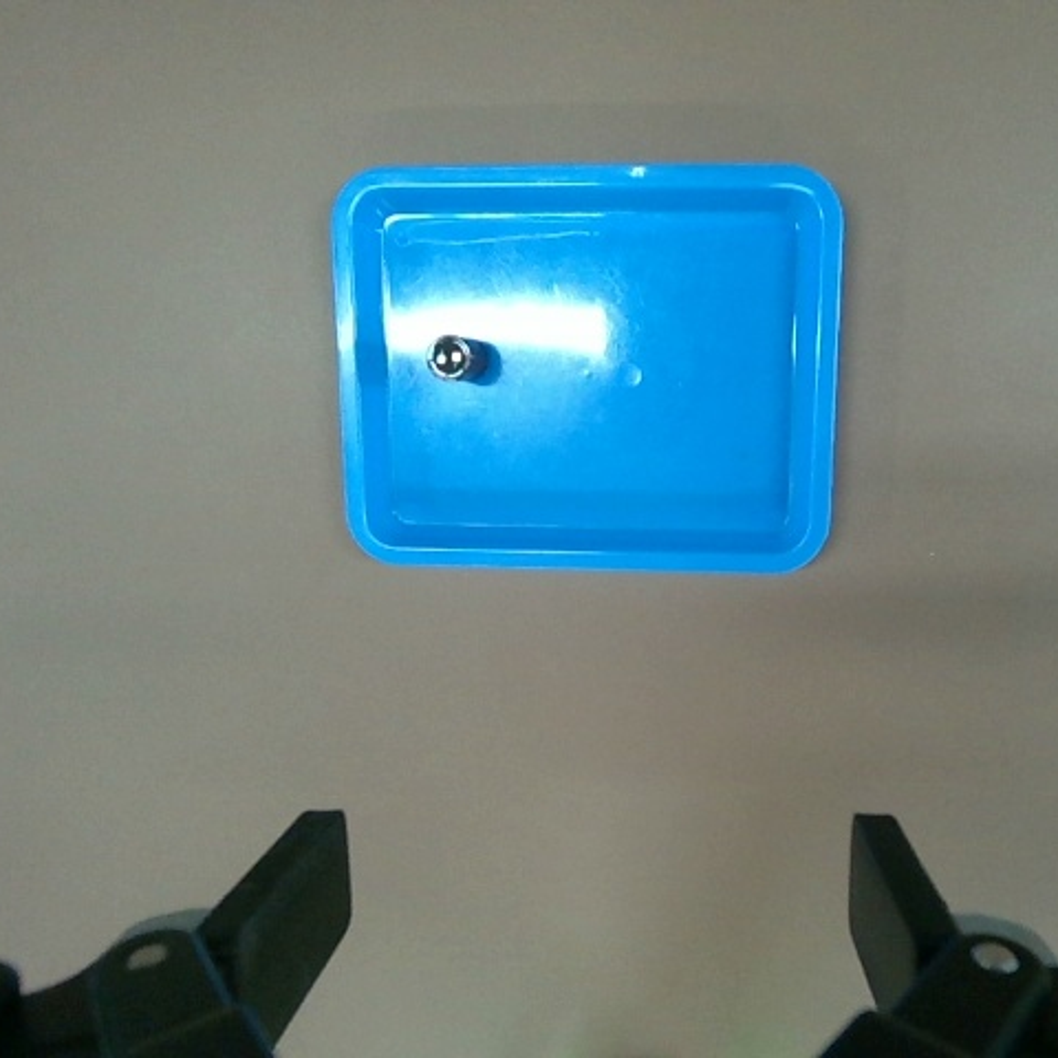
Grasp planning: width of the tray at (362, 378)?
33.4 cm
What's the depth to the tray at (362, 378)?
58.5 cm
